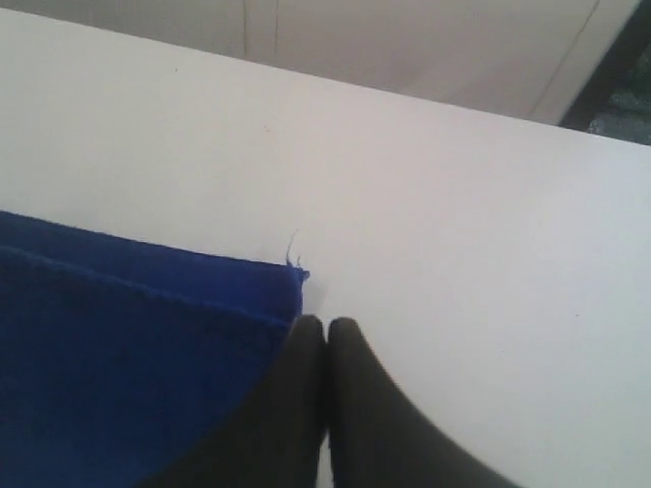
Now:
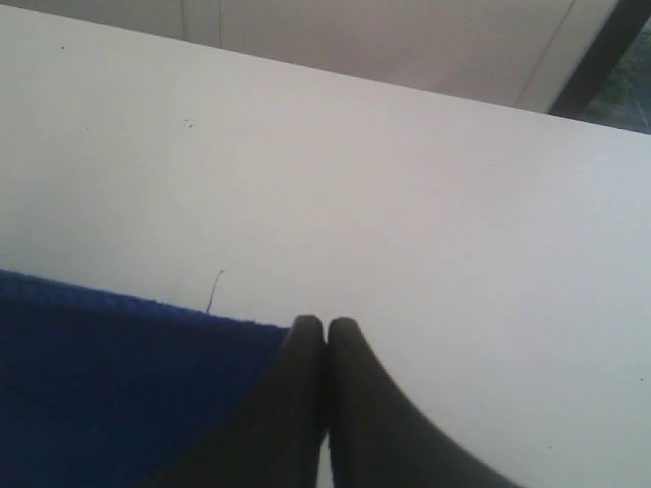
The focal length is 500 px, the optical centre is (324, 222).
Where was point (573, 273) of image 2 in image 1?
[536, 244]
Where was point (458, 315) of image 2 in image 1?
[450, 268]
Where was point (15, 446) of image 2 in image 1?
[179, 327]
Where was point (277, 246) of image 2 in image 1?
[328, 219]
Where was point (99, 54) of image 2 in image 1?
[202, 79]
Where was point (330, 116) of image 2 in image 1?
[367, 127]
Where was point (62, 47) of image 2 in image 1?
[176, 74]
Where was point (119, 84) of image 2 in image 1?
[218, 103]
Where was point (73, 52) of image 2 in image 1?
[184, 78]
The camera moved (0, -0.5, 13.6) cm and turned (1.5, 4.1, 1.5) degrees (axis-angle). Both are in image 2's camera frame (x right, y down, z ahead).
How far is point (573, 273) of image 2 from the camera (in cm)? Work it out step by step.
In image 1: (536, 244)
Lens distortion: small
Corrected for the turn = (536, 244) rotated by (-1.5, -4.1, -1.5) degrees = (496, 251)
Parallax in x = 496 − 573 = -77 px
Pixels from centre = 496 − 324 = 172 px
Depth = (focal length × move right − pixels from centre × move ahead) ÷ parallax = (500 × 0 − 172 × 13.6) ÷ (-77) = (0 − 2339.2) ÷ (-77) = -2339.2 ÷ (-77) = 30.4 cm
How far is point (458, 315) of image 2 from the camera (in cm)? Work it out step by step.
In image 1: (450, 268)
Lens distortion: small
Corrected for the turn = (450, 268) rotated by (-1.5, -4.1, -1.5) degrees = (414, 278)
Parallax in x = 414 − 458 = -44 px
Pixels from centre = 414 − 324 = 90 px
Depth = (focal length × move right − pixels from centre × move ahead) ÷ parallax = (500 × 0 − 90 × 13.6) ÷ (-44) = (0 − 1224) ÷ (-44) = -1224 ÷ (-44) = 27.8 cm
